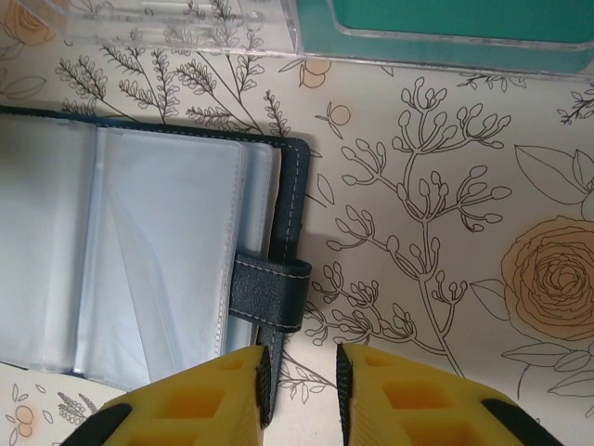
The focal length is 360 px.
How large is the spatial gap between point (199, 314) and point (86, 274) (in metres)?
0.048

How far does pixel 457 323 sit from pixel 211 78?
122mm

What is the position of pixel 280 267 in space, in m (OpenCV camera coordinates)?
(-0.006, 0.014, 0.113)

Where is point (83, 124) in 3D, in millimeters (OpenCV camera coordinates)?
(-81, -36, 134)

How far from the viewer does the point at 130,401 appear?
0.063 meters

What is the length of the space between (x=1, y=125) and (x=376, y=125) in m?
0.143

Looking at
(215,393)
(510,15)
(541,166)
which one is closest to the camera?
(215,393)

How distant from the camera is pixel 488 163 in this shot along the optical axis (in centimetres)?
11.6

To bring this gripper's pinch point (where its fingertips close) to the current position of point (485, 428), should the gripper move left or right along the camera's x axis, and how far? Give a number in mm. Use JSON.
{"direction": "right", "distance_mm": 27}

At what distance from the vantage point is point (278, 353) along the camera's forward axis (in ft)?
0.422

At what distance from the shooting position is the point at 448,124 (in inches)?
4.64

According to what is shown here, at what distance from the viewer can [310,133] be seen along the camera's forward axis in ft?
0.416

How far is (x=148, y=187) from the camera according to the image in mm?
125

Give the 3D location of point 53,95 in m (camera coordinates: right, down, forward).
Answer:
(-0.101, -0.052, 0.147)

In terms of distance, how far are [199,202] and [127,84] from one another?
62mm

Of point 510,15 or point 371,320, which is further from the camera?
point 371,320

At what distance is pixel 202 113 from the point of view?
5.29 inches

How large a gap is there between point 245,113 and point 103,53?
0.065 metres

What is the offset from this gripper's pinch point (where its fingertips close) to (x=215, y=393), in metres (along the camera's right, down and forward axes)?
(-0.017, -0.003, -0.024)

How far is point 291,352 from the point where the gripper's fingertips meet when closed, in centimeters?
3.9

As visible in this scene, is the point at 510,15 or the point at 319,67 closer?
the point at 510,15

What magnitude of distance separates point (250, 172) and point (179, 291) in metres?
0.047

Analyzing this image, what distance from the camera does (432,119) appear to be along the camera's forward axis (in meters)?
0.119

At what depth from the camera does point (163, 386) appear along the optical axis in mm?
69

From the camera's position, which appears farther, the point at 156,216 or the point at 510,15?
the point at 156,216

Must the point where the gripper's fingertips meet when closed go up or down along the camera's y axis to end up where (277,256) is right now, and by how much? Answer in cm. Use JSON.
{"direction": "up", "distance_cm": 2.4}

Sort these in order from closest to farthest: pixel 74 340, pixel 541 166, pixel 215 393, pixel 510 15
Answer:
pixel 215 393 → pixel 510 15 → pixel 541 166 → pixel 74 340
